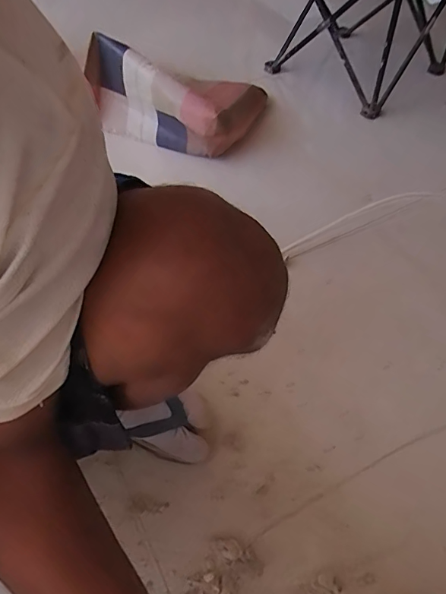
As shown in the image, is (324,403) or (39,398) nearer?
(39,398)

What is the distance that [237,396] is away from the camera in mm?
663

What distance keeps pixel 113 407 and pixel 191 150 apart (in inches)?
29.63

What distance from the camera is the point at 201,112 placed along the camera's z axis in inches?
35.09

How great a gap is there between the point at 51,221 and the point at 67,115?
4.8cm

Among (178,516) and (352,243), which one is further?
(352,243)

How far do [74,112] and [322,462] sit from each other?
1.806 ft

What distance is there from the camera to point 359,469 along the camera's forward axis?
1.985ft

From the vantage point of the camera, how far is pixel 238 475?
59.2 cm

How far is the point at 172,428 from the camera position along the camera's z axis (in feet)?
1.94

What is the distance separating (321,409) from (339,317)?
0.17 metres

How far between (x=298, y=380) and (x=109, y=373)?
41.5 centimetres

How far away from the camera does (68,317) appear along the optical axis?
275 mm

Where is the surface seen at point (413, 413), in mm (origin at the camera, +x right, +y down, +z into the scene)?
(276, 168, 641)

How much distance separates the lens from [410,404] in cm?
64.5

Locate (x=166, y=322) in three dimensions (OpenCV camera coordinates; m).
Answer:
(-0.033, 0.015, 0.260)

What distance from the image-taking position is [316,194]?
102.1 cm

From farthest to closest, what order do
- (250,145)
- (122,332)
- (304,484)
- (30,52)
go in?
1. (250,145)
2. (304,484)
3. (122,332)
4. (30,52)

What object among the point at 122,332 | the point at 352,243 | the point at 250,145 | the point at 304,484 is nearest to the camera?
the point at 122,332

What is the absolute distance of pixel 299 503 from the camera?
0.57m

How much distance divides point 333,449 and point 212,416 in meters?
0.17

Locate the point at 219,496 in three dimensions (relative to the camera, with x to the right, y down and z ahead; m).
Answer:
(-0.004, 0.254, 0.577)

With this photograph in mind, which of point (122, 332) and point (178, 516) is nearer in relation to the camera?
point (122, 332)
